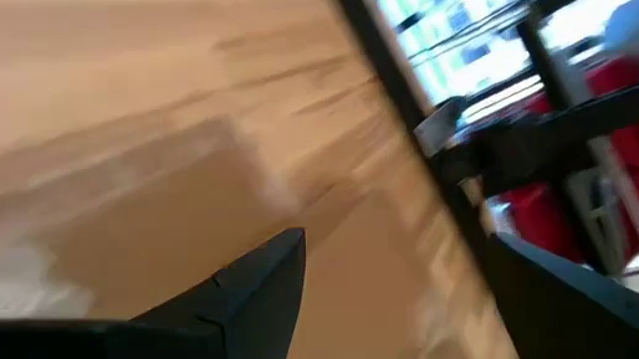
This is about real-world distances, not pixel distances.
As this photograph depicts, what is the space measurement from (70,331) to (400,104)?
59.2cm

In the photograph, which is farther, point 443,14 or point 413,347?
point 443,14

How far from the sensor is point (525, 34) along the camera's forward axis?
897 millimetres

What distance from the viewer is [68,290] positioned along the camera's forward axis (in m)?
0.224

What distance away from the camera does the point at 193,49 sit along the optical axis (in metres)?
0.352

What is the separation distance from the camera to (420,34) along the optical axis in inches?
116.30

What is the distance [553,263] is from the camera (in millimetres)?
78

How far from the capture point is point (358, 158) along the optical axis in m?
0.483

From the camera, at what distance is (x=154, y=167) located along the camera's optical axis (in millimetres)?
288

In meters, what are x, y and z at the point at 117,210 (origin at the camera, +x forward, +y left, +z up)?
(0.259, 0.125, -0.019)

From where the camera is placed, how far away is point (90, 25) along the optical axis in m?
0.290

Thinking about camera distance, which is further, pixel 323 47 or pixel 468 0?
pixel 468 0

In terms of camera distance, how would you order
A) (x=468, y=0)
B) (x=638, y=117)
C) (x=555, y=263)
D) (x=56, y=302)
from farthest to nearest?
(x=468, y=0), (x=638, y=117), (x=56, y=302), (x=555, y=263)

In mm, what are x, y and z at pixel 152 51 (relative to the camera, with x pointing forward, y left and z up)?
(321, 129, 99)

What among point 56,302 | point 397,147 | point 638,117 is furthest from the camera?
point 397,147

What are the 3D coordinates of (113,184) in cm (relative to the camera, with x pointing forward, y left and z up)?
(26.4, 13.0, -0.3)

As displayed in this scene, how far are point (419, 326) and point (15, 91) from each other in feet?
0.947

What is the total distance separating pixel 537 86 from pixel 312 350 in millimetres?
940

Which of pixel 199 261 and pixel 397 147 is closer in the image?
pixel 199 261

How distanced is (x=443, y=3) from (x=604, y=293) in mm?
3148

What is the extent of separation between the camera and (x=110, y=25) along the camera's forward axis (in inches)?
11.85

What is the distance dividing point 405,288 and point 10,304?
221 mm

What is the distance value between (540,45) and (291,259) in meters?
1.003
